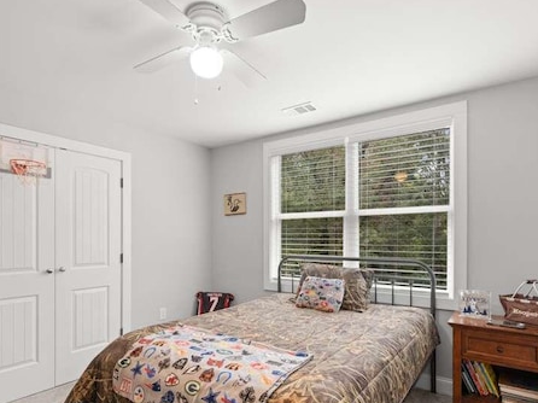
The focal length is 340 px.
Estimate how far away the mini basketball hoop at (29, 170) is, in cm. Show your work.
Edges: (9, 165), (48, 168)
Actual size ~ 33.1 cm
Size in the image = sqrt((48 - 9)**2 + (168 - 165)**2) = 39 px
Depth = focal length * actual size / size in the image = 340 * 33.1 / 39 = 288.6 cm
